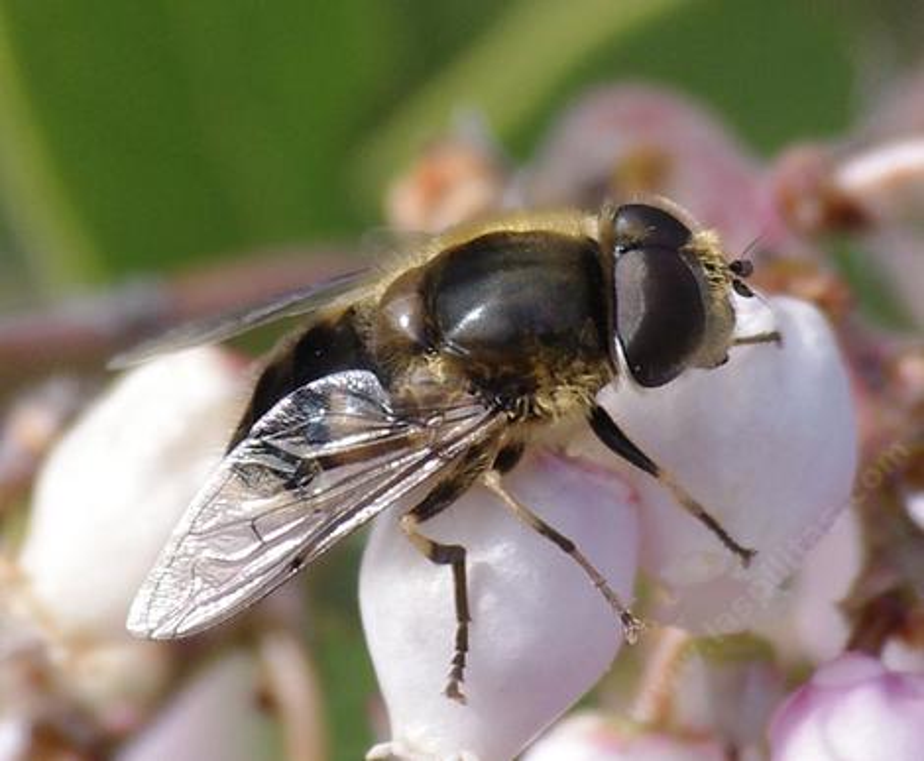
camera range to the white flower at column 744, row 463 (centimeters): 7.1
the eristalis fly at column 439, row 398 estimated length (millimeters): 14
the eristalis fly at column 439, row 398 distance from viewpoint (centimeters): 6.9
